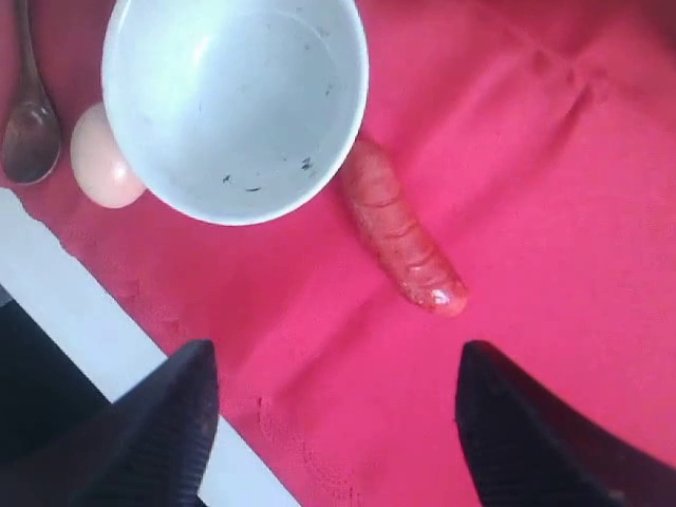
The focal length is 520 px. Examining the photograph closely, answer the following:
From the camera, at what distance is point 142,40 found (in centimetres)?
24.7

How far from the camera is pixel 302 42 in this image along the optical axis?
25.8 centimetres

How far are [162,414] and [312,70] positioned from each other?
0.676 feet

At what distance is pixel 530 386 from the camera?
0.094 metres

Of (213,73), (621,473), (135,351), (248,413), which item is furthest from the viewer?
(135,351)

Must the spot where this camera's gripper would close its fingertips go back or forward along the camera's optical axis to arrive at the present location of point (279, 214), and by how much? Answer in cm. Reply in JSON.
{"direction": "forward", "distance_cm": 10.5}

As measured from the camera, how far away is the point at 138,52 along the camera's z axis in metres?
0.248

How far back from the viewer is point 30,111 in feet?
1.042

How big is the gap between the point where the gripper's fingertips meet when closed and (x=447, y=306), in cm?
13.3

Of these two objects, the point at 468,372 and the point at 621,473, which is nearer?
the point at 621,473

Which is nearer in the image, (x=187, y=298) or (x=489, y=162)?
(x=489, y=162)

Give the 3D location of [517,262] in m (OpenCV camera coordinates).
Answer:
(0.086, 0.014, 0.247)

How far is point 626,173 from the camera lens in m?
0.228

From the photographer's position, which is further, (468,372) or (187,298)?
(187,298)

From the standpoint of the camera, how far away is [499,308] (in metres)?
0.253

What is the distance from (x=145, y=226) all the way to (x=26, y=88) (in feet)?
0.365

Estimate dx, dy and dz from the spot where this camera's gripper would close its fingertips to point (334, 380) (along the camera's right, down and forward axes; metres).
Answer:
(-0.002, 0.048, 0.165)

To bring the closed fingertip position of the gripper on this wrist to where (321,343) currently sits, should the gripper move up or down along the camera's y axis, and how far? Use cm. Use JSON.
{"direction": "down", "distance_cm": 2.7}

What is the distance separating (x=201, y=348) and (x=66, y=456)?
3.8cm

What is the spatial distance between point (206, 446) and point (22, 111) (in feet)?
0.952

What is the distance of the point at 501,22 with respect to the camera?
235 mm

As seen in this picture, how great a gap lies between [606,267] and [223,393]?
0.711ft

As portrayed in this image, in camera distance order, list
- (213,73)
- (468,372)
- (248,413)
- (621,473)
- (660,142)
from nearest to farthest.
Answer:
(621,473)
(468,372)
(660,142)
(213,73)
(248,413)

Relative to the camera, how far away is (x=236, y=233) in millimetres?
292

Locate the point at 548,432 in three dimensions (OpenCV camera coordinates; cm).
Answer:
(3.2, 3.0, 7.9)

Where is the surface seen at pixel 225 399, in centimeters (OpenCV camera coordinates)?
(-6.5, 9.9, 30.9)

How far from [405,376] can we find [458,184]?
4.08 inches
